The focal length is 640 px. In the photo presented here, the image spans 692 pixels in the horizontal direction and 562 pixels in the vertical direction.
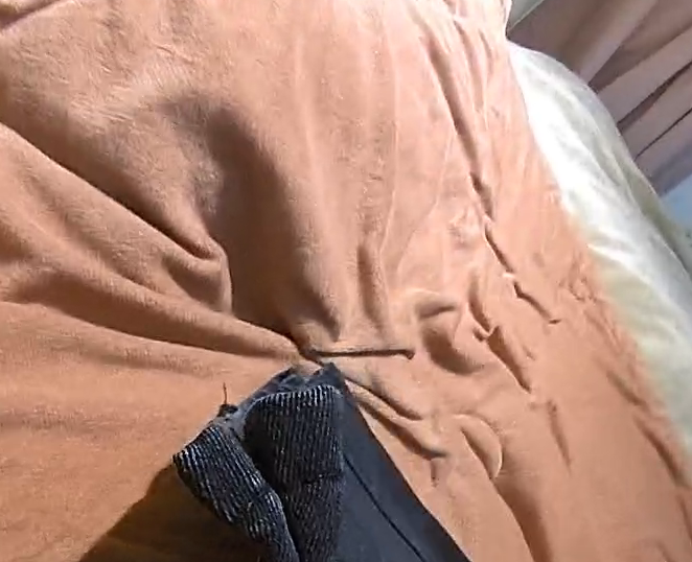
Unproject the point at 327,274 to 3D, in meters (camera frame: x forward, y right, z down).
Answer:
(0.319, -0.009, -0.003)

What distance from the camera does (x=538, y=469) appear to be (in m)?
0.409

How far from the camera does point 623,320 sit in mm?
738

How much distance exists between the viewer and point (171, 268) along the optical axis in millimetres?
271

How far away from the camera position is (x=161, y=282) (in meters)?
0.268

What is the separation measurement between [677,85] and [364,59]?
113.2 cm

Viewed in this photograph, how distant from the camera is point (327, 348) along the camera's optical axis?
0.333 m

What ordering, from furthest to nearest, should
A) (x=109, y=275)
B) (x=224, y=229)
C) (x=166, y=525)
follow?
(x=224, y=229) > (x=109, y=275) > (x=166, y=525)

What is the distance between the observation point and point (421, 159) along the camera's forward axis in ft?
1.310

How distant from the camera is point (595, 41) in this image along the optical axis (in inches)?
49.36

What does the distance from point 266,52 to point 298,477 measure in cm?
22.5

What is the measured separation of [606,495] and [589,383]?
0.147 m

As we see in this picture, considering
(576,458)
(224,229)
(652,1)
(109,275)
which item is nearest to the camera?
(109,275)

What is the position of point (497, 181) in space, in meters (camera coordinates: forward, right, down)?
(0.594, 0.142, -0.097)

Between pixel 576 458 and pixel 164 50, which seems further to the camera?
pixel 576 458

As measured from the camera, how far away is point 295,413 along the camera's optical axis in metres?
0.105

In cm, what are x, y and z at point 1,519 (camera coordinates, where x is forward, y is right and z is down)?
(17.0, -10.7, 7.1)

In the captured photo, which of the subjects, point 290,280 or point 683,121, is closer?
point 290,280

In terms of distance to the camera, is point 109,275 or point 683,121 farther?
point 683,121

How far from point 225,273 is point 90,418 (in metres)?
0.101

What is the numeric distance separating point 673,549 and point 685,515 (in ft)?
0.378

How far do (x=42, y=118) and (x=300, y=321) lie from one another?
0.161 meters

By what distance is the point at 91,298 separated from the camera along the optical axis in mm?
240
